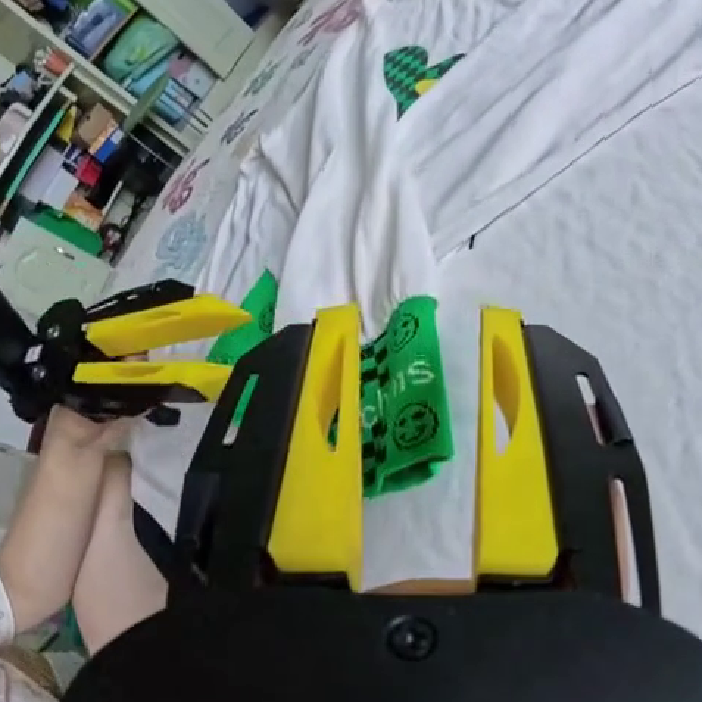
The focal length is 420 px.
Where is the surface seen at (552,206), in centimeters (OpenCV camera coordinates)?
(15.1, -11.0, 27.9)

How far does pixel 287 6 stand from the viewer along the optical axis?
2.737m

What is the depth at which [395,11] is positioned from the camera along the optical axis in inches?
23.33

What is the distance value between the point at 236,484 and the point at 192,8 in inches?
143.32

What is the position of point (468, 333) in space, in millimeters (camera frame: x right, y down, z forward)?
(81, -12, 280)

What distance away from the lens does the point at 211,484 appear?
7.7cm

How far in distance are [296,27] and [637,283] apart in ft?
4.069

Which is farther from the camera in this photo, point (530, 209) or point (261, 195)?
point (261, 195)

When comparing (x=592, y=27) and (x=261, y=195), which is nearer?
(x=592, y=27)

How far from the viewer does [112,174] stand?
9.453 feet

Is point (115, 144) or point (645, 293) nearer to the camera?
point (645, 293)

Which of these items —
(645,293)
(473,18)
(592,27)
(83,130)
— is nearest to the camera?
(645,293)

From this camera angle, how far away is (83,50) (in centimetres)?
209.5

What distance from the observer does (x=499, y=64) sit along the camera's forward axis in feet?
1.201

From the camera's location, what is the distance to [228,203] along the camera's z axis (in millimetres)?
693

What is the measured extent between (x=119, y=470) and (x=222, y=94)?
3117mm

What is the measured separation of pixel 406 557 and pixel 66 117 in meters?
3.559

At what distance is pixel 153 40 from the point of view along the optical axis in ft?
7.712

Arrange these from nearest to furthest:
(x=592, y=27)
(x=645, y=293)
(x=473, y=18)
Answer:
1. (x=645, y=293)
2. (x=592, y=27)
3. (x=473, y=18)

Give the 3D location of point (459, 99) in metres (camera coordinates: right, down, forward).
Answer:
(0.107, -0.263, 0.376)

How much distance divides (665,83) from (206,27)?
3.487m

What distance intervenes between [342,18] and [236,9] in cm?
303.5

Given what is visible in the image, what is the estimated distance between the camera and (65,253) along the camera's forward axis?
2469 mm
